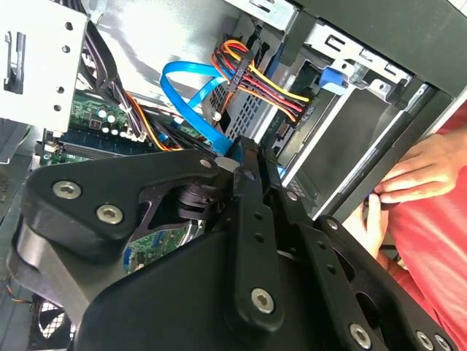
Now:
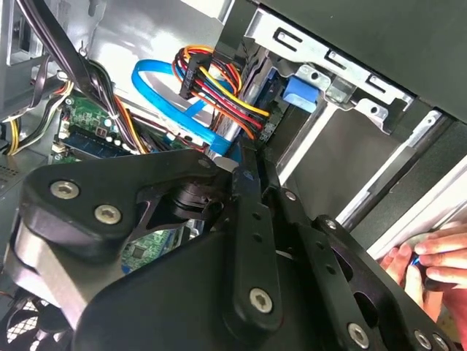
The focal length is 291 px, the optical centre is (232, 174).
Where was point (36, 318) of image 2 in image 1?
[62, 315]
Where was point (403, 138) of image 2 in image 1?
[403, 106]
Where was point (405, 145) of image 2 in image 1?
[402, 111]
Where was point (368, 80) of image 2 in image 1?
[386, 68]
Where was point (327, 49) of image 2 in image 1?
[362, 48]
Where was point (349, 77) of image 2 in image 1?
[373, 66]
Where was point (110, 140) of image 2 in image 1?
[107, 130]
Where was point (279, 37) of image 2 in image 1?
[329, 42]
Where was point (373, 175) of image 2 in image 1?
[379, 135]
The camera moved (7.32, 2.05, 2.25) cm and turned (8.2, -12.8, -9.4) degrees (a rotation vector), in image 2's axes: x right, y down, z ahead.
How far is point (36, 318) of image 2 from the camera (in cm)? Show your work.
Same point in image 1: (62, 315)
Lens distortion: small
With the camera's turn undone = (62, 315) rotated by (-8.2, 12.8, 9.4) degrees = (109, 327)
Shift in x = 109 − 36 = 73 px
Pixels from centre = 109 − 232 = -123 px
Depth = (focal length × move right − pixels from centre × move ahead) ÷ shift = (291 × 7.32 − (-123) × 2.25) ÷ 73 = (2130.12 − (-276.75)) ÷ 73 = 2406.87 ÷ 73 = 33.0 cm
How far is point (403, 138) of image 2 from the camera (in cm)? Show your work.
Same point in image 1: (403, 106)
Lens distortion: small
With the camera's turn undone = (403, 106) rotated by (-8.2, 12.8, 9.4) degrees = (508, 180)
Shift in x = 508 − 403 = 105 px
Pixels from centre = 508 − 232 = 276 px
Depth = (focal length × move right − pixels from centre × move ahead) ÷ shift = (291 × 7.32 − 276 × 2.25) ÷ 105 = (2130.12 − 621) ÷ 105 = 1509.12 ÷ 105 = 14.4 cm
